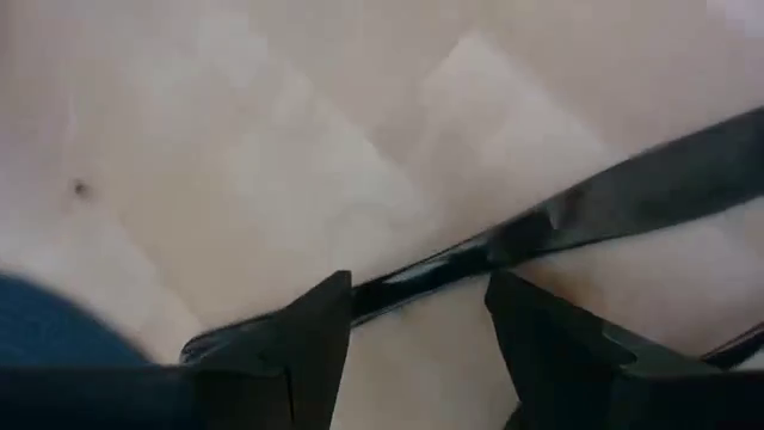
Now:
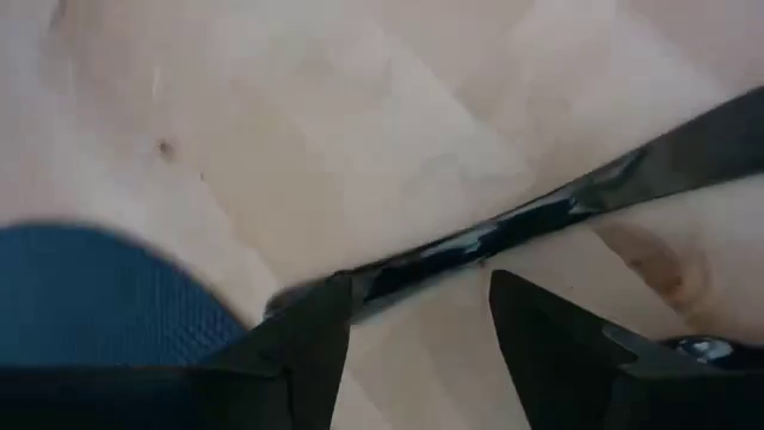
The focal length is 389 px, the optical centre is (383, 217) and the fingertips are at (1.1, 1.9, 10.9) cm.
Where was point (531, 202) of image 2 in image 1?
[455, 246]
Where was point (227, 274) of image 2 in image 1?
[146, 319]
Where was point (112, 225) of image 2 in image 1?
[17, 270]
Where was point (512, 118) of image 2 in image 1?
[425, 165]
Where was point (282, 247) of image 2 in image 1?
[203, 289]
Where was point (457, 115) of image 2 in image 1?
[372, 159]
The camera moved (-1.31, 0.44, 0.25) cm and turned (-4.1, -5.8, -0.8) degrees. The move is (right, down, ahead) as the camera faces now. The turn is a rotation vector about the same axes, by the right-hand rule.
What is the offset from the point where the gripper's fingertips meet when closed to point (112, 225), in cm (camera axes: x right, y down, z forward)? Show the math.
Same point in image 1: (17, 270)
Lens distortion: small
Corrected for the turn = (17, 270) rotated by (4.1, 5.8, 0.8) degrees = (86, 234)
Disparity in x = 86 - 112 = -26 px
Pixels from centre = 86 - 383 = -297 px
Depth = (focal length · move right - pixels from centre · move ahead) / disparity = (389 · (-1.31) - (-297) · 0.25) / (-26) = (-509.59 - (-74.25)) / (-26) = -435.34 / (-26) = 16.7 cm
Right of the camera ≈ -11.8 cm
Down from the camera ≈ 0.3 cm
Offset = (right, down, depth) - fingertips = (-11.8, 0.3, 16.7) - (1.1, 1.9, 10.9) = (-12.9, -1.6, 5.8) cm
If I closed now, would that point be between the fingertips? no
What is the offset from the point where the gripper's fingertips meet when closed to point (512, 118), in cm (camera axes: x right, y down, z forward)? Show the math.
Same point in image 1: (425, 165)
Lens distortion: small
Corrected for the turn = (425, 165) rotated by (4.1, 5.8, 0.8) degrees = (467, 136)
Disparity in x = 467 - 512 = -45 px
Pixels from centre = 467 - 383 = 84 px
Depth = (focal length · move right - pixels from centre · move ahead) / disparity = (389 · (-1.31) - 84 · 0.25) / (-45) = (-509.59 - 21) / (-45) = -530.59 / (-45) = 11.8 cm
Right of the camera = (x - centre x) · depth / focal length = (512 - 383) · 11.8 / 389 = 3.9 cm
Down from the camera = (y - centre y) · depth / focal length = (118 - 217) · 11.8 / 389 = -3.0 cm
Offset = (right, down, depth) - fingertips = (3.9, -3.0, 11.8) - (1.1, 1.9, 10.9) = (2.8, -4.9, 0.9) cm
If I closed now, would that point be between the fingertips? no
